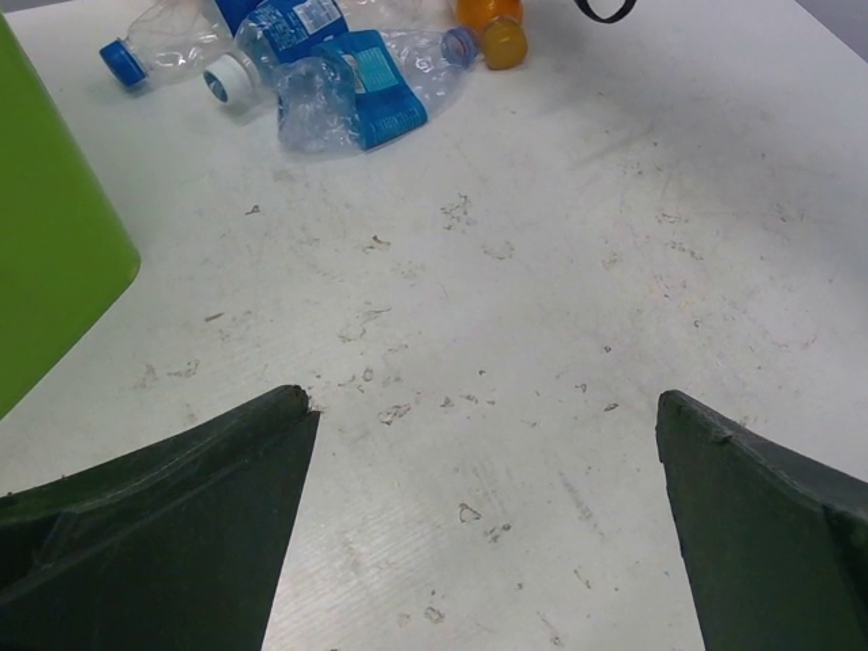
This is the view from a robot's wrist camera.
### Tool tip moves 60 centimetres along its heading. Still short of the bottle at (379, 80) afterwards?
Options: Yes | No
No

### How much lateral travel brings the tool tip in line with the bottle at (379, 80)?
Options: 10.1 centimetres left | 10.1 centimetres right
10.1 centimetres left

